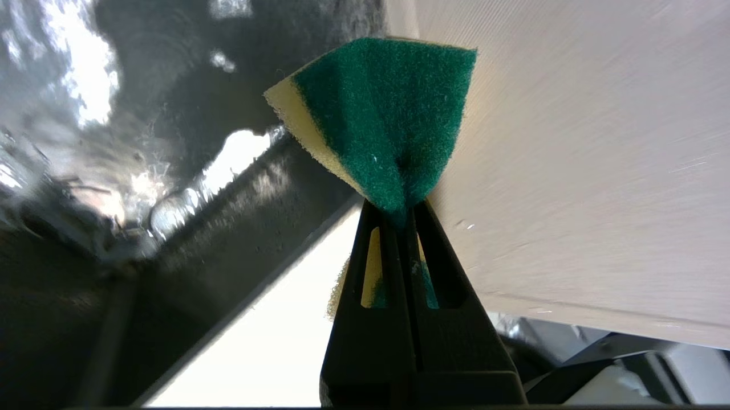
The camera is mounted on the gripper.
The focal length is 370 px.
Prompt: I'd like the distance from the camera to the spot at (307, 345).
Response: Approximately 24.2 cm

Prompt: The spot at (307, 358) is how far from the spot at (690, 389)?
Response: Approximately 34.0 cm

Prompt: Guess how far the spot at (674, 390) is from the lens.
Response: Approximately 31.8 cm

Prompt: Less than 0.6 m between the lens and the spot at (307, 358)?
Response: Yes

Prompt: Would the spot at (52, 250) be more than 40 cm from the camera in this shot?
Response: No

